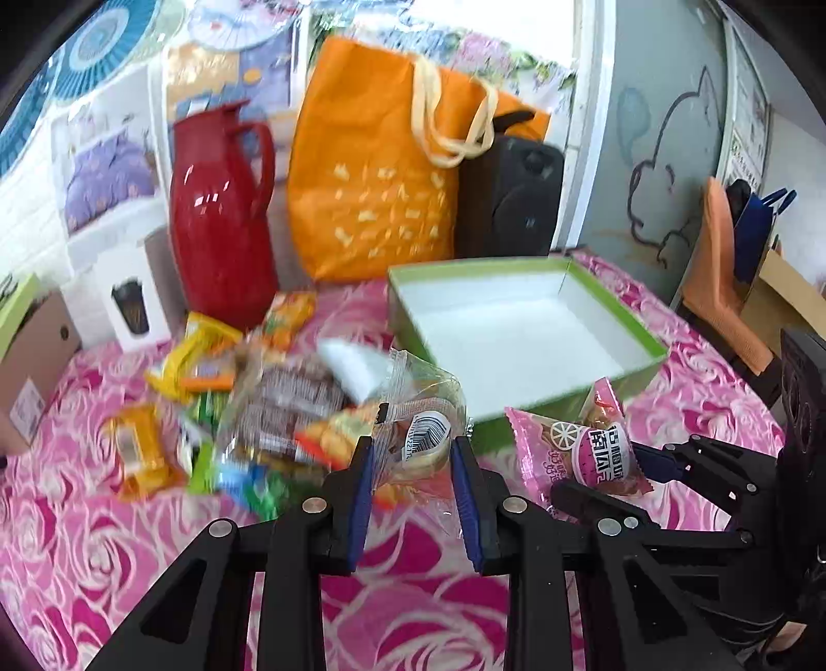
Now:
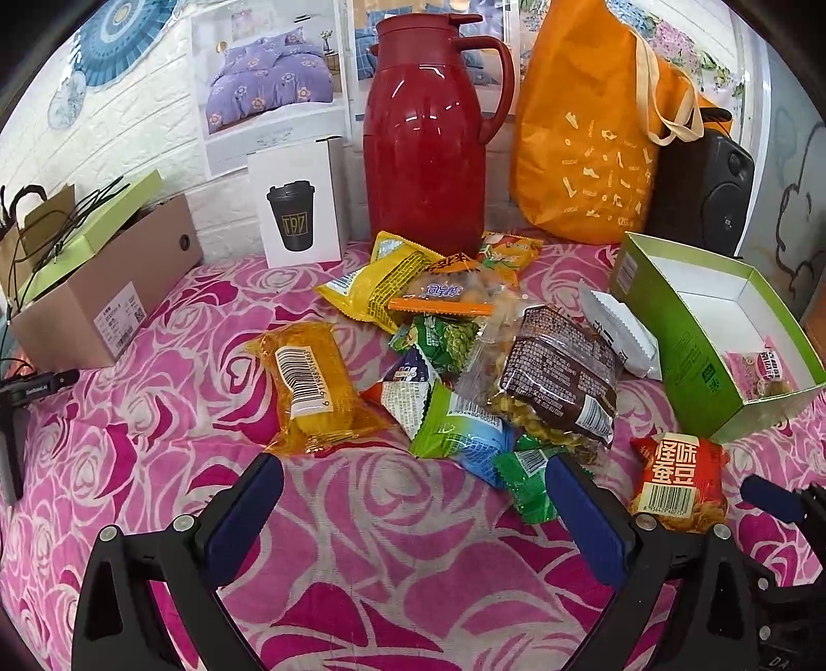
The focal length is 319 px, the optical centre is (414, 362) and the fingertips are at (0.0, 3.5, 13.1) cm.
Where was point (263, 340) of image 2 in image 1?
[112, 422]
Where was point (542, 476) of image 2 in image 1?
[269, 500]
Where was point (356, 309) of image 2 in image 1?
[167, 389]
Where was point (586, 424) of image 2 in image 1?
[303, 458]
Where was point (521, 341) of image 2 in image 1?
[248, 404]
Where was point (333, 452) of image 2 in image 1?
[153, 497]
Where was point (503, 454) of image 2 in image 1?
[247, 487]
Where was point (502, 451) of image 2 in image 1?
[246, 486]
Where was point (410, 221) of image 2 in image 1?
[210, 299]
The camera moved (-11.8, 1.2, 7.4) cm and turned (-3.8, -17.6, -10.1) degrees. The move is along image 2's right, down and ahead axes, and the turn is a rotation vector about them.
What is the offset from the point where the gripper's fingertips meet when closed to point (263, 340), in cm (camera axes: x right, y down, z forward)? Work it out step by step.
In image 1: (112, 422)
Lens distortion: too large to triangulate
Depth ≈ 20.0 cm
Right of the camera ≈ -10.4 cm
Down from the camera ≈ -1.5 cm
From the fingertips = (right, down, depth) - fingertips = (-10.4, -1.5, 20.0) - (0.0, 3.5, 13.1) = (-10.4, -5.0, 6.9) cm
Would the fingertips close on that exact spot? no
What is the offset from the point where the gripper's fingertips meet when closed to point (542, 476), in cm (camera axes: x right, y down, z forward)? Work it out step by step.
In image 1: (269, 500)
Lens distortion: too large to triangulate
Depth ≈ 14.1 cm
Right of the camera ≈ 6.3 cm
Down from the camera ≈ 5.6 cm
From the fingertips = (right, down, depth) - fingertips = (6.3, 5.6, 14.1) - (0.0, 3.5, 13.1) = (6.3, 2.1, 1.0) cm
Would the fingertips close on that exact spot? no
